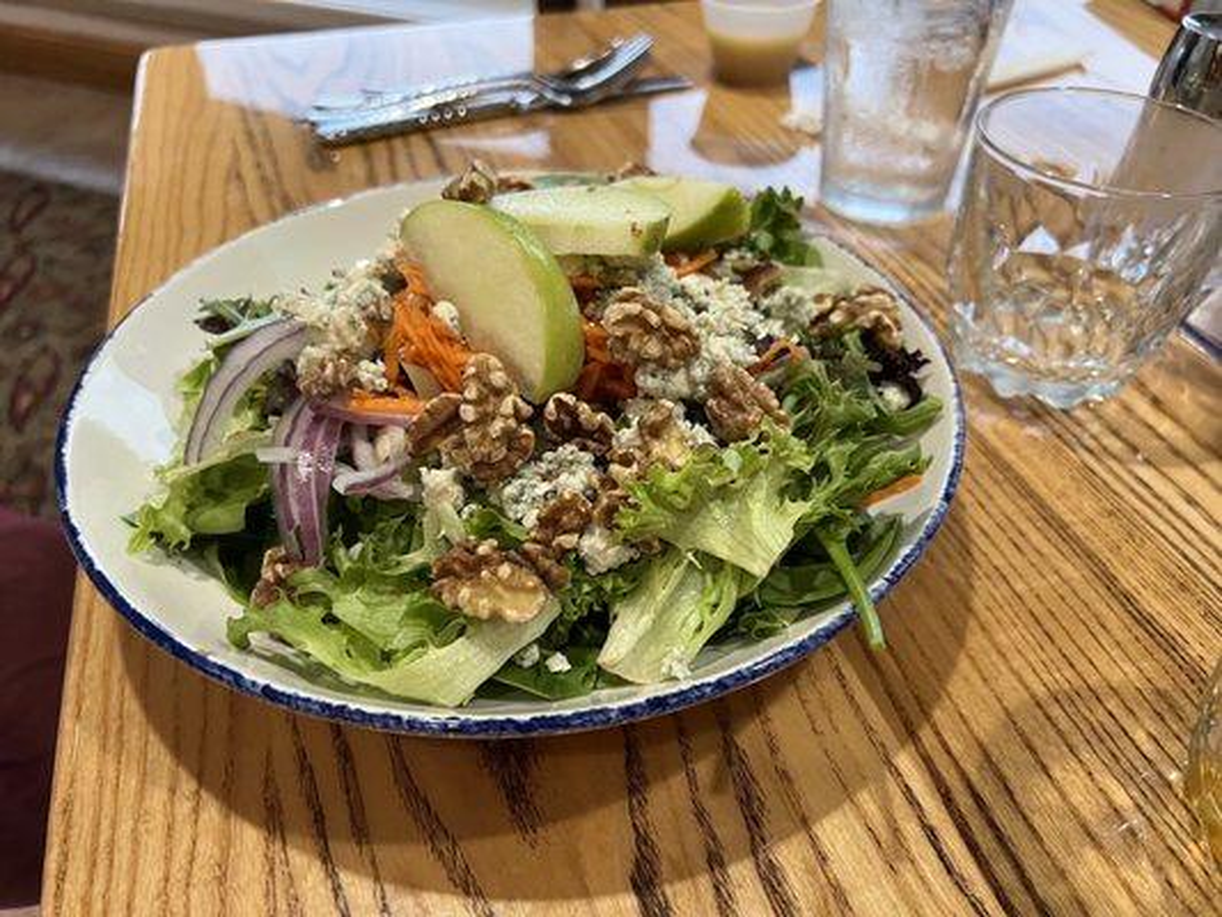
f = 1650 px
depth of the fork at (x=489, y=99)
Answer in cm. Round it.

The fork at (x=489, y=99) sits about 79 centimeters away.

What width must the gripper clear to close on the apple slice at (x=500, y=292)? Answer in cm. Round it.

I'd say 3 centimeters.

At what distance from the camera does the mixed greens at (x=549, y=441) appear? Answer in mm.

Its depth is about 494 millimeters.

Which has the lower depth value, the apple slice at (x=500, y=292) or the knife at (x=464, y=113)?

Closer: the apple slice

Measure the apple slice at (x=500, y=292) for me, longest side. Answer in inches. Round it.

Estimated 3 inches.

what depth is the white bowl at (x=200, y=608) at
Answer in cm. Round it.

It's about 47 centimeters away.

